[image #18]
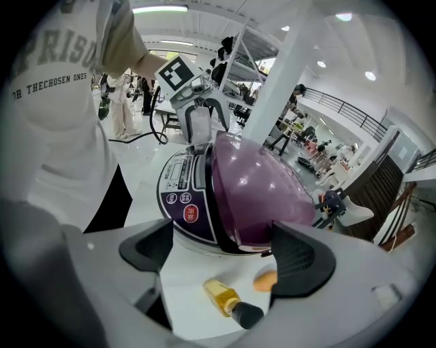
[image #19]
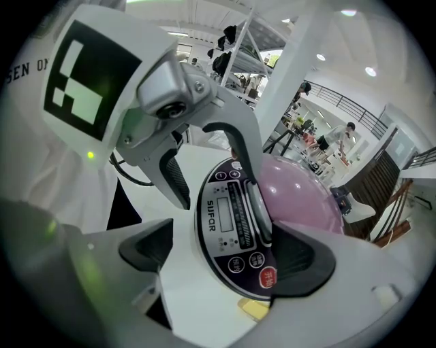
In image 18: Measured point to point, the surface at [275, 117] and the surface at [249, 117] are 31.2 cm apart.
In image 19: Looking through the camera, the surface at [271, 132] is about 113.0 cm away.
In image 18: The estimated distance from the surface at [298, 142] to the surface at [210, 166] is 601.9 cm.
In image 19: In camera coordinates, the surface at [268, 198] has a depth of 12.2 cm.
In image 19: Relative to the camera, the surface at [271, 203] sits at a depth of 11.7 cm.
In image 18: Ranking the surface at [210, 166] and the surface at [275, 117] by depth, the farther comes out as the surface at [275, 117].
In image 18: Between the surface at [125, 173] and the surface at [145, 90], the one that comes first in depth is the surface at [125, 173].
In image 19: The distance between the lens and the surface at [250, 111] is 9.6 cm.
